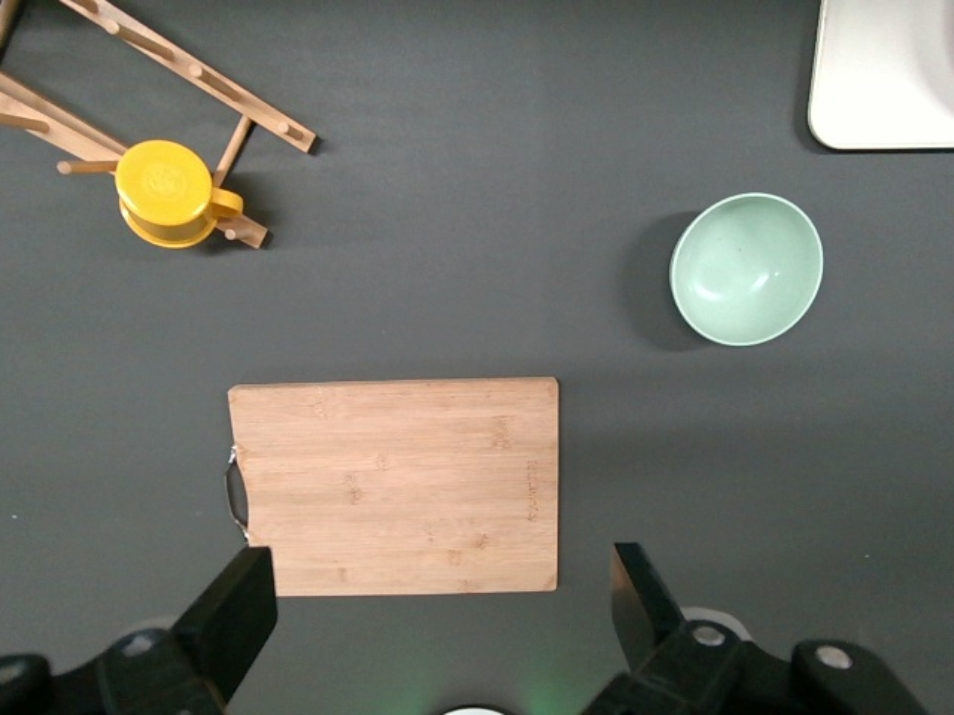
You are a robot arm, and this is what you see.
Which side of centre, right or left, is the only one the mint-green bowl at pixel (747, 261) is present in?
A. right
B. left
A.
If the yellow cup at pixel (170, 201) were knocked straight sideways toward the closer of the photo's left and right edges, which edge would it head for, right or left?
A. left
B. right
A.
